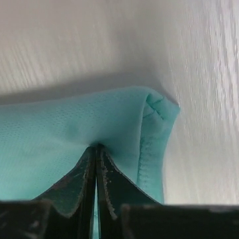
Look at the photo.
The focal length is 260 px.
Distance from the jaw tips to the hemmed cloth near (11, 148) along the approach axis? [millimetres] 5 mm
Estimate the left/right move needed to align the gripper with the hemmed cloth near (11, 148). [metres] 0.052 m to the left
